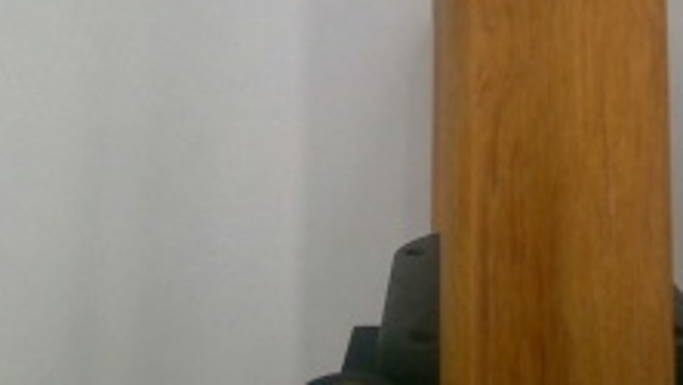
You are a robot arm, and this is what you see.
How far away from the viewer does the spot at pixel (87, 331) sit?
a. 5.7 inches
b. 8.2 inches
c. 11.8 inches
b.
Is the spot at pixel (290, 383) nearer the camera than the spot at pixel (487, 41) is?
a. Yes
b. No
b.
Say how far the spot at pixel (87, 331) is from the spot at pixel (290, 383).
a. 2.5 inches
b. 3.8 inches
a.
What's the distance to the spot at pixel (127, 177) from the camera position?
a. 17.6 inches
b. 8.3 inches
b.
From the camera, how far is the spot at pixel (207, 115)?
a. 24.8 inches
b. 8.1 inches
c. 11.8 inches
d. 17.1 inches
b.
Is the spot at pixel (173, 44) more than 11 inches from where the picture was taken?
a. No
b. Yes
a.
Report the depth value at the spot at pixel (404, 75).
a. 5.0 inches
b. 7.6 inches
b.
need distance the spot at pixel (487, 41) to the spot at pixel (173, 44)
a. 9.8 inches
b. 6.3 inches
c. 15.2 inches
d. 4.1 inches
b.
